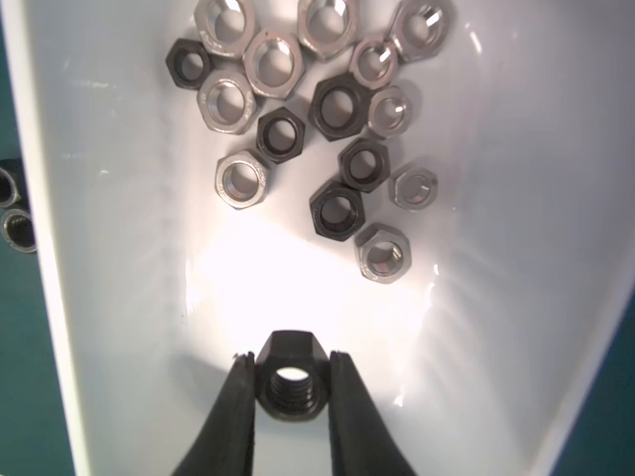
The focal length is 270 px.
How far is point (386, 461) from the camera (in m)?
0.055
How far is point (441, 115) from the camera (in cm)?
12.3
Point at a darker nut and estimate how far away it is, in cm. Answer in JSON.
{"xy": [293, 397], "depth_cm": 9.1}
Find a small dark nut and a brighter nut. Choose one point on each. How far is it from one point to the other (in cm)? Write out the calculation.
Small dark nut: at (367, 183), depth ~ 12.4 cm
Brighter nut: at (383, 249), depth ~ 13.3 cm
Difference across the image ~ 3.0 cm
Depth difference = 13.3 - 12.4 = 0.9 cm
Distance = sqrt(difference across the image**2 + depth difference**2) = sqrt(3.0**2 + 0.9**2) = 3.1 cm
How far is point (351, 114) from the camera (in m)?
0.120
